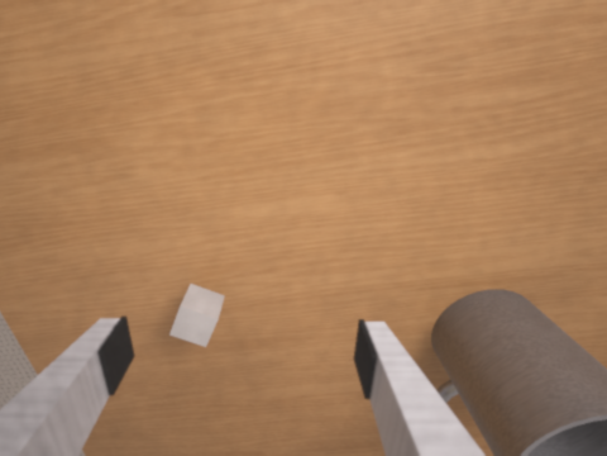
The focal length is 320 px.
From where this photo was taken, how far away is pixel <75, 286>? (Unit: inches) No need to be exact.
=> Pixel <75, 286> sits about 9 inches away.
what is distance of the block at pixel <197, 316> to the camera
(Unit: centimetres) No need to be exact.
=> It's about 20 centimetres away.
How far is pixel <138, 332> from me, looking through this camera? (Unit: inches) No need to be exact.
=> Its depth is about 9 inches.
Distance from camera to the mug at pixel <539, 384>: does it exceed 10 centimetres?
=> Yes
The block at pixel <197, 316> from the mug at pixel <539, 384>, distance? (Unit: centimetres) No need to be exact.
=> They're about 19 centimetres apart.
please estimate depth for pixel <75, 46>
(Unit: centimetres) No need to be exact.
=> About 16 centimetres from the camera.
